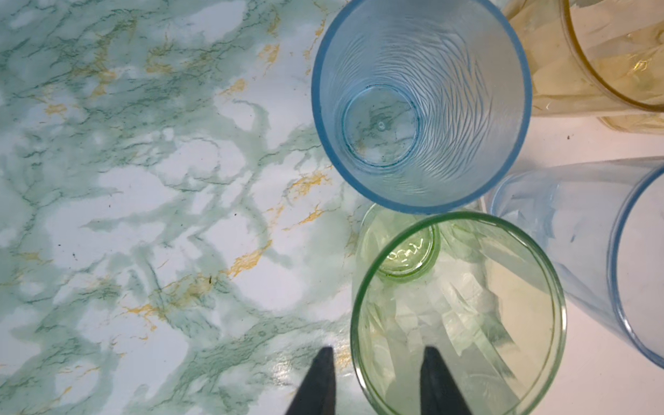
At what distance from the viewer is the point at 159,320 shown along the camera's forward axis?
11.24 inches

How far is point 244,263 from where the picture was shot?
0.280 meters

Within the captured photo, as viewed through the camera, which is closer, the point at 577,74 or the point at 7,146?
the point at 577,74

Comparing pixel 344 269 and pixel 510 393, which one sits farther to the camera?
pixel 344 269

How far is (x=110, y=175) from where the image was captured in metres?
0.273

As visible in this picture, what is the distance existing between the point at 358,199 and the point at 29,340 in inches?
9.52

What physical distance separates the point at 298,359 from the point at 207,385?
66mm

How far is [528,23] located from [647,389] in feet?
1.013

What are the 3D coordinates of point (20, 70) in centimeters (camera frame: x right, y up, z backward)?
(-20.9, 8.9, -26.5)

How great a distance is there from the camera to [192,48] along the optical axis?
0.261 meters

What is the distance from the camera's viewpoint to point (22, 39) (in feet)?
0.860

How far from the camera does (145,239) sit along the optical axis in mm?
278

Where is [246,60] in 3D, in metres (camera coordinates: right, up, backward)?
(-0.061, 0.101, -0.261)

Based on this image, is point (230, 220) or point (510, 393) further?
point (230, 220)

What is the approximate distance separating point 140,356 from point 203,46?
0.690 feet

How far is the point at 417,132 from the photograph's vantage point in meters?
0.262

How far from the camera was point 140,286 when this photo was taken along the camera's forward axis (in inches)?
11.13
